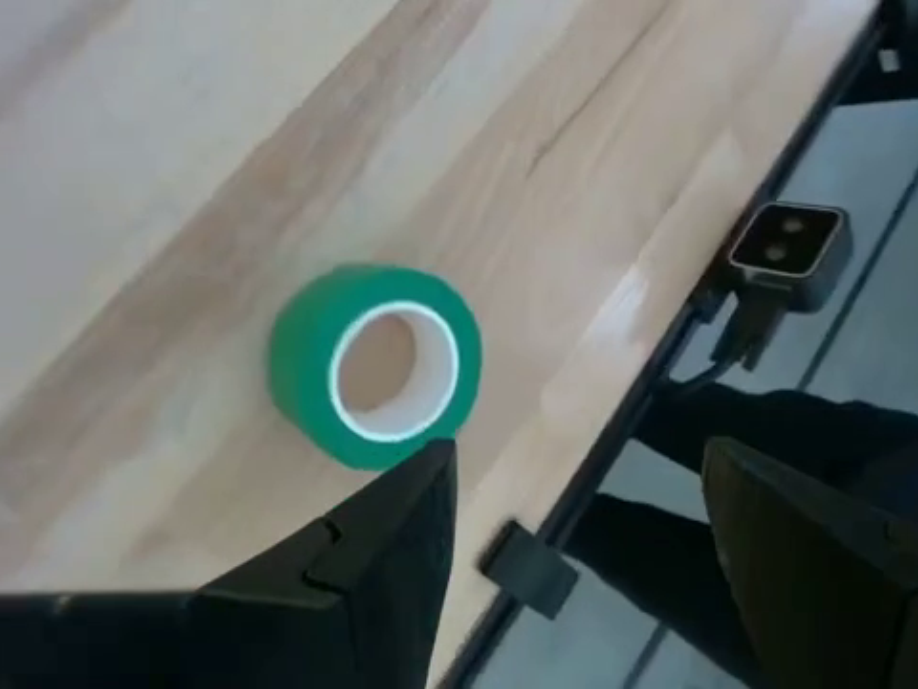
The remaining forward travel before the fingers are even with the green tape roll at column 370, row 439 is 63mm.
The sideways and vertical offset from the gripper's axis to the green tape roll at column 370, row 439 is 54mm to the left and 30mm down.
